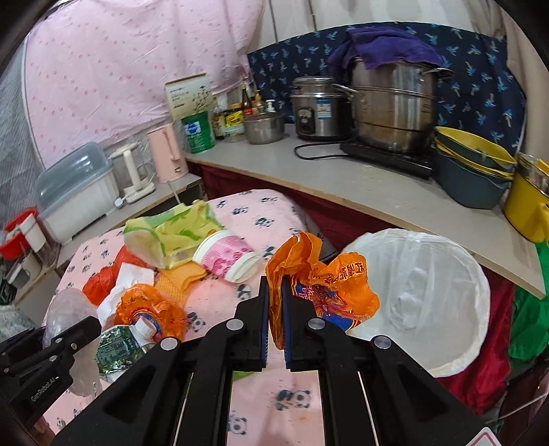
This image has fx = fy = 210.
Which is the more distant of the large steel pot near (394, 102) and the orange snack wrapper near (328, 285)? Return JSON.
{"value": "large steel pot"}

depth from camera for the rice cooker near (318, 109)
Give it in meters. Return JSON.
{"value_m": 0.658}

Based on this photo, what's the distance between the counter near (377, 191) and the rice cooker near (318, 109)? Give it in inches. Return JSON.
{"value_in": 16.9}

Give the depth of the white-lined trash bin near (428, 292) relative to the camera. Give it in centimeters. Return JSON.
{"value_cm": 31.4}

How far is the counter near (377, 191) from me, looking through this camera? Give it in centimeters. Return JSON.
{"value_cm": 41.3}

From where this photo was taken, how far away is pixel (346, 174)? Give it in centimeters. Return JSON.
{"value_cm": 49.4}

